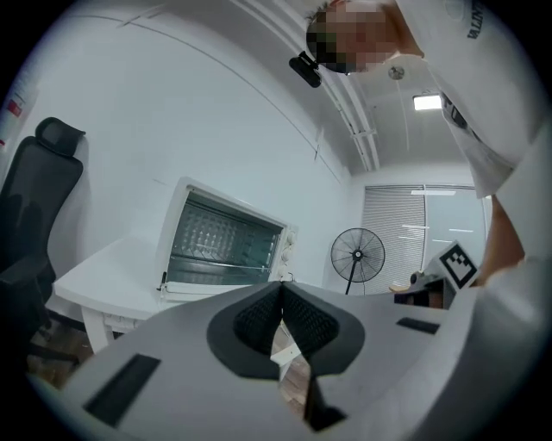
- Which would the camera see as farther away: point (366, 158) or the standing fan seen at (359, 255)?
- Point (366, 158)
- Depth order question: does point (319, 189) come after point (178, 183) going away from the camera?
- Yes
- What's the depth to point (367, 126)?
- 1.35 m
